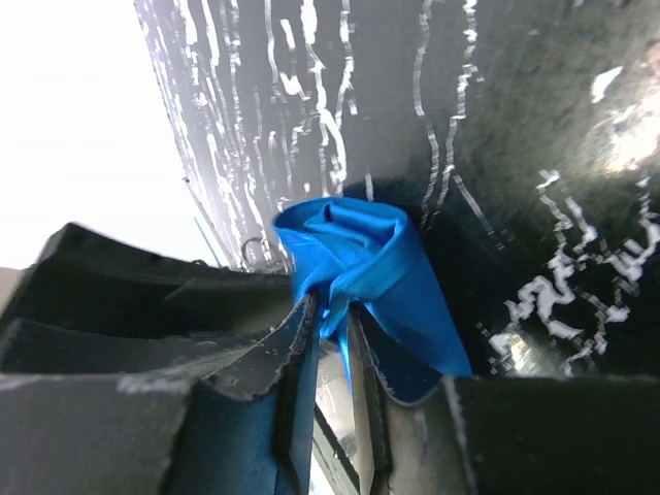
estimated depth of the spot at pixel x=449, y=356: 12.6 cm.
distance camera to the spot at pixel x=444, y=251: 12.0 cm.
farther object (the spot at pixel x=546, y=152 | the spot at pixel x=190, y=20): The spot at pixel x=190, y=20.
measured depth of the spot at pixel x=81, y=112: 54.1 cm.
